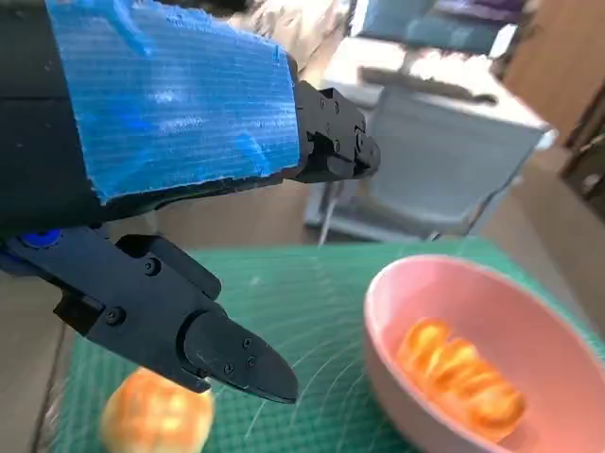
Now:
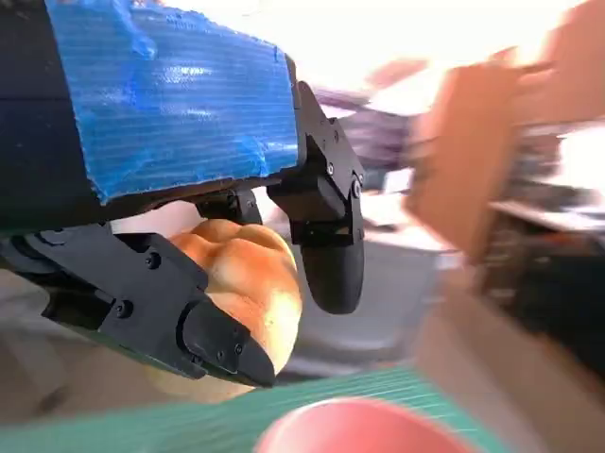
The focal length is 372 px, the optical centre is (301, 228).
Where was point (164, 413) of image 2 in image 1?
[273, 253]
